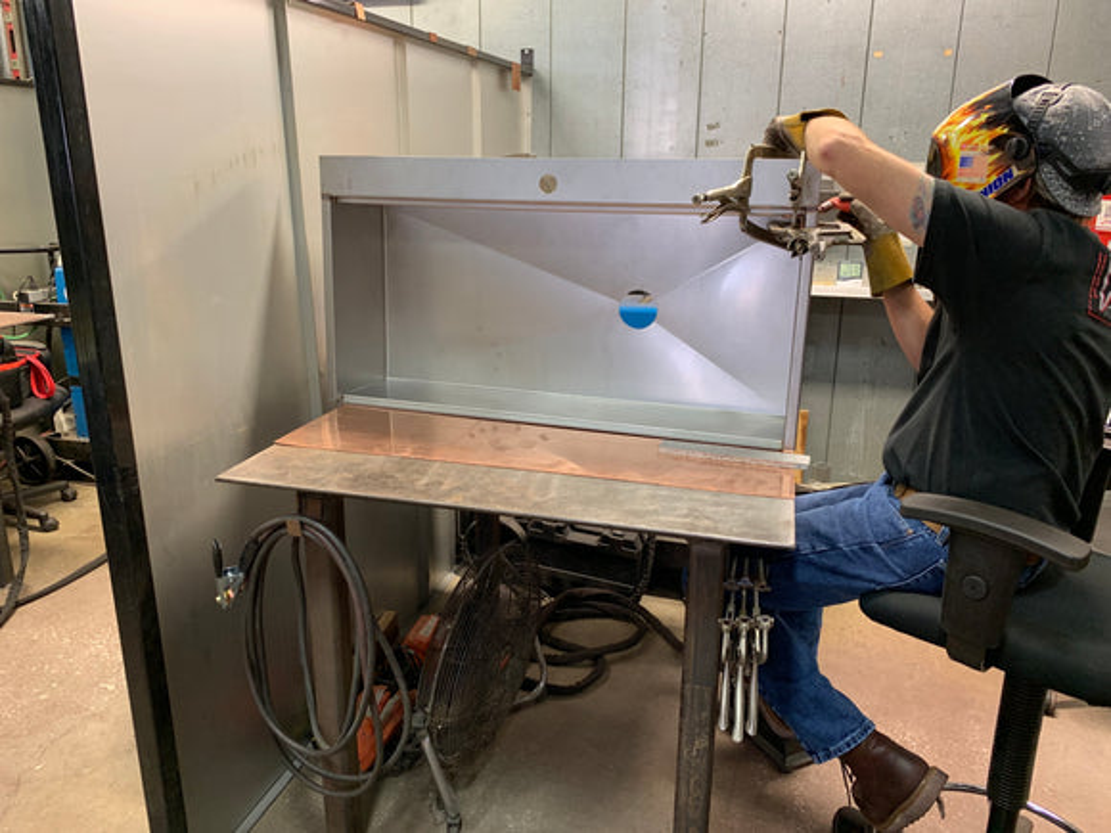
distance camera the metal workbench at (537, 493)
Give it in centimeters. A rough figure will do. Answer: About 179 cm
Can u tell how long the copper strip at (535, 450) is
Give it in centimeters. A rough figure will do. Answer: About 103 cm
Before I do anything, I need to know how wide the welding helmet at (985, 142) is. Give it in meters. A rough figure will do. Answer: About 0.24 m
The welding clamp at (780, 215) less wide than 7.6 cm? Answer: No
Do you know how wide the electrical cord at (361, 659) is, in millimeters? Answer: About 282 mm
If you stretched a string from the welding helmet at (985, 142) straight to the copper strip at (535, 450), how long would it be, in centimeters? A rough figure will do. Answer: About 99 cm
